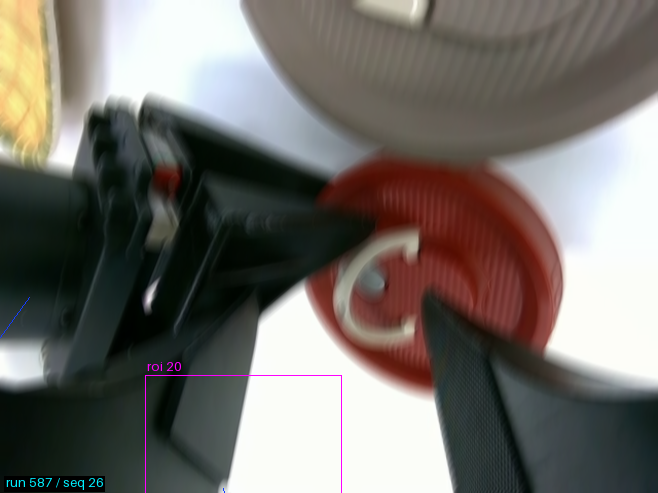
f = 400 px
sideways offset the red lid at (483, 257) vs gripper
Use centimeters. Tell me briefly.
6 cm right, approximately.

